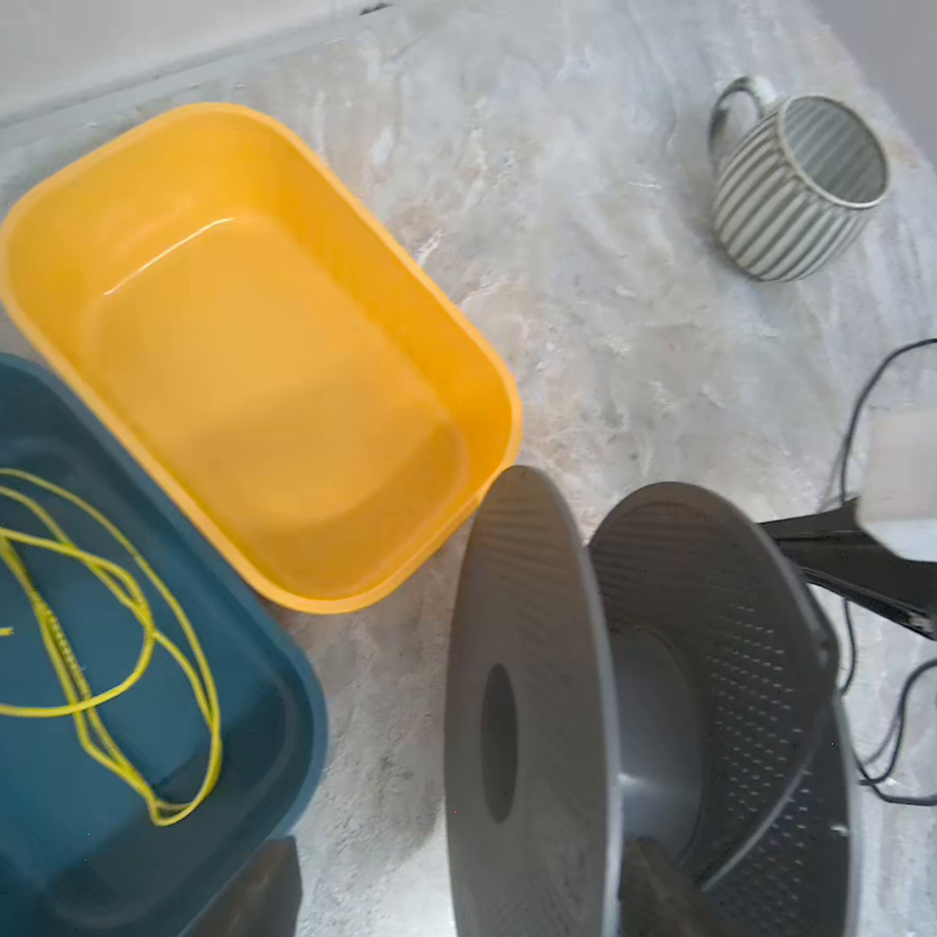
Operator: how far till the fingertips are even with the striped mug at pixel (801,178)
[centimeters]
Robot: 34.8 cm
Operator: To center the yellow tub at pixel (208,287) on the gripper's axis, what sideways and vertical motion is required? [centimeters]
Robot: 14.4 cm to the left, then 6.3 cm up
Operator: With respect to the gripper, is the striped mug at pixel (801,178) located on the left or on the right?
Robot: right
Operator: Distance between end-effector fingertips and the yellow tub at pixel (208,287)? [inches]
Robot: 13.4 in
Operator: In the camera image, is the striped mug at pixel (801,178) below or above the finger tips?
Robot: above
